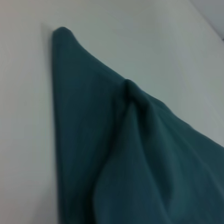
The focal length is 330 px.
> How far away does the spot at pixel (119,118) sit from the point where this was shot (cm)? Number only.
34
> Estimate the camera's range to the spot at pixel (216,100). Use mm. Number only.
733
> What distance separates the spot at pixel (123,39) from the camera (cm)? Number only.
47
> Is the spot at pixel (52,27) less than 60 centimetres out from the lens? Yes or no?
Yes
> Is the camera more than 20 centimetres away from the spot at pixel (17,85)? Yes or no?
Yes
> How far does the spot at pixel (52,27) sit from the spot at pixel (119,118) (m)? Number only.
0.11
